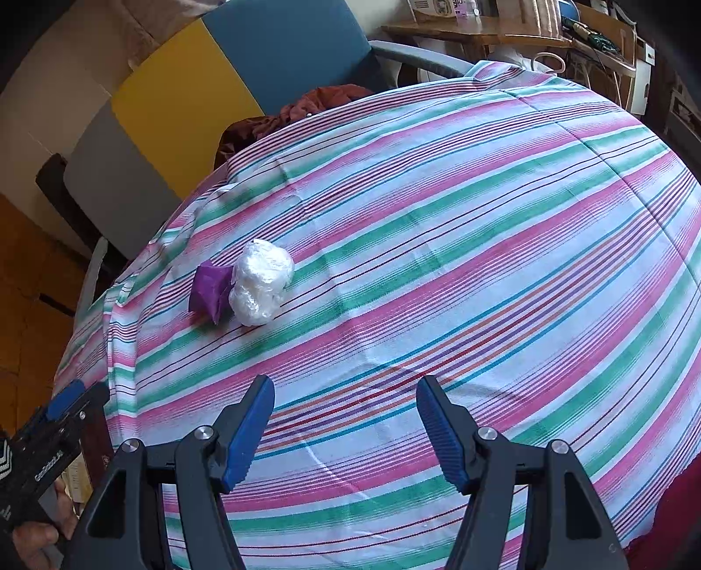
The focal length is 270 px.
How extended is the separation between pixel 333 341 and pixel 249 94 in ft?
2.45

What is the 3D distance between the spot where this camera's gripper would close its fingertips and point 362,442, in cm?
5.1

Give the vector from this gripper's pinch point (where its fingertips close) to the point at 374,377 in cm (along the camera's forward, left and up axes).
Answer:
(3.4, -1.7, -0.8)

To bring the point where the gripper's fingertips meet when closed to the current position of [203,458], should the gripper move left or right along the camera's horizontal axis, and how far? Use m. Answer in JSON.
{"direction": "left", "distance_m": 0.042}

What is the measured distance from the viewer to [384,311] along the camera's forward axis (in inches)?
7.07

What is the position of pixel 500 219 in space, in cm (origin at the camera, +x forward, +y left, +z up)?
(17.4, -11.9, 6.6)

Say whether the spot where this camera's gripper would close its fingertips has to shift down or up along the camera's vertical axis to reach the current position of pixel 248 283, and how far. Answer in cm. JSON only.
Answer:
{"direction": "up", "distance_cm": 5.3}

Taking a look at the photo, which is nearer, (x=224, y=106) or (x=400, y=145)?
(x=400, y=145)

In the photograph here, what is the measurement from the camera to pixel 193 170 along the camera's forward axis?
65.7 centimetres

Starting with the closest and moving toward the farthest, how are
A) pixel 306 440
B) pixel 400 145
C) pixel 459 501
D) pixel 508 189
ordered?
pixel 459 501 → pixel 306 440 → pixel 508 189 → pixel 400 145

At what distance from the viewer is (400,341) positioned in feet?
0.55

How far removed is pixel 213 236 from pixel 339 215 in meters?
0.15

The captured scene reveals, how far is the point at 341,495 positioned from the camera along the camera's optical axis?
0.14 m

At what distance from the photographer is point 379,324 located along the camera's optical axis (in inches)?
6.98

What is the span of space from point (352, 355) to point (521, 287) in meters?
0.12

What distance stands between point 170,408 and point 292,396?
5.53 inches

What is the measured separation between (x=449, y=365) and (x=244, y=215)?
0.25 meters

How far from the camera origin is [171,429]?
19.5cm

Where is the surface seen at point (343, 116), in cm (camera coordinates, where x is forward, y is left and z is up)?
(28.2, 0.2, 24.1)

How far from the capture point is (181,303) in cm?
25.7

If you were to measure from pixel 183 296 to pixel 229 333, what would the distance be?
0.323ft

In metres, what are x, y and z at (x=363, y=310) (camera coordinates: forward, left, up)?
(0.185, -0.013, -0.003)

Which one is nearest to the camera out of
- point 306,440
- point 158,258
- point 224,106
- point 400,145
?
point 306,440

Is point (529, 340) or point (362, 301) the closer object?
point (529, 340)

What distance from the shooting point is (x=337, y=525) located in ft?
0.42

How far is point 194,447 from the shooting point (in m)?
0.06
